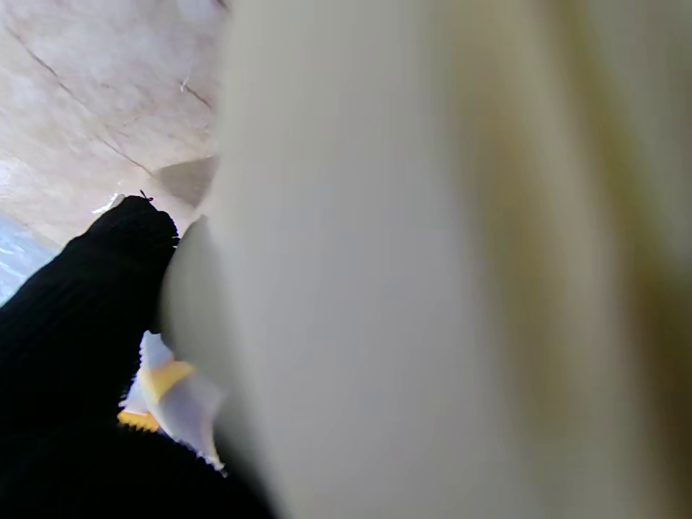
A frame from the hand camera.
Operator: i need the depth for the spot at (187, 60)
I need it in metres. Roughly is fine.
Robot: It's about 0.08 m away.
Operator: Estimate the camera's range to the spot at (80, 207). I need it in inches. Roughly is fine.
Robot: About 6 in from the camera.
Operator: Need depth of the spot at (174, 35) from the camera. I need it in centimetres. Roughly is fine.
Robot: Estimated at 8 cm.
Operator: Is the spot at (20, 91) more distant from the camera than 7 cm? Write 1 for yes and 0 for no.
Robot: 1
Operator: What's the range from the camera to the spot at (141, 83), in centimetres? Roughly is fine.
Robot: 9 cm.
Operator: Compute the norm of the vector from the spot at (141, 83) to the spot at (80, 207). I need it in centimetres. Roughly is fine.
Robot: I get 7 cm.
